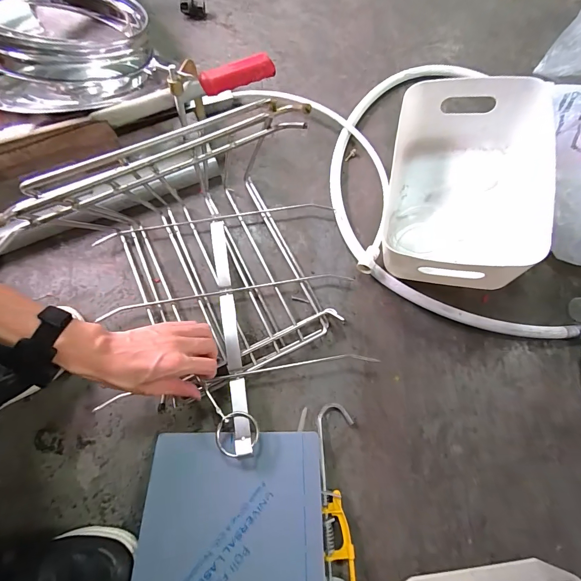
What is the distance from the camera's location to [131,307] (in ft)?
1.66

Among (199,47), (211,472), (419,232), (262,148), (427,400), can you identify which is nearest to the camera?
(211,472)

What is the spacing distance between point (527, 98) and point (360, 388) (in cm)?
50.2

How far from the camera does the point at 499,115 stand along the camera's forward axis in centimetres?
53.9

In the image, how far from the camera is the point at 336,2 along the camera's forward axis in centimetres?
74.6

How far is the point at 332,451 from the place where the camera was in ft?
1.51

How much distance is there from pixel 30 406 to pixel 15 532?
15.4 centimetres

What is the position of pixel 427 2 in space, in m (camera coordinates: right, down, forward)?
(0.310, -0.653, 0.758)

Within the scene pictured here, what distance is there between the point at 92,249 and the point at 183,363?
28.8cm

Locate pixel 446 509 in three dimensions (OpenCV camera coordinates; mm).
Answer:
(208, 292, 446)

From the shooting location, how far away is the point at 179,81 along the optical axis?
47.5 centimetres

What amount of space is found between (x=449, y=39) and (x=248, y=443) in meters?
0.88

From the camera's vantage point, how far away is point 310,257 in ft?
1.82

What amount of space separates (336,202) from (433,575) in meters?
0.53

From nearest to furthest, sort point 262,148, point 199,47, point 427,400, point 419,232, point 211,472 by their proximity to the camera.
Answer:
point 211,472, point 427,400, point 419,232, point 262,148, point 199,47

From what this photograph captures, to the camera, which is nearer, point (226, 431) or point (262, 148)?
point (226, 431)

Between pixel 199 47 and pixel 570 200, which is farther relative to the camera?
pixel 199 47

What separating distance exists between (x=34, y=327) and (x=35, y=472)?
9.62 inches

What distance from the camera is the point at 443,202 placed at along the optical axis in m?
0.56

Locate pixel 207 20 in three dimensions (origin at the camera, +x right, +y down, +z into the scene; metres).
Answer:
(-0.179, -0.586, 0.725)

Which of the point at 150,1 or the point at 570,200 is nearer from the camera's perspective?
the point at 570,200

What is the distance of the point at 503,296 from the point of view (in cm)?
53.5

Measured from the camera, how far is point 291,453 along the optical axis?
1.453ft
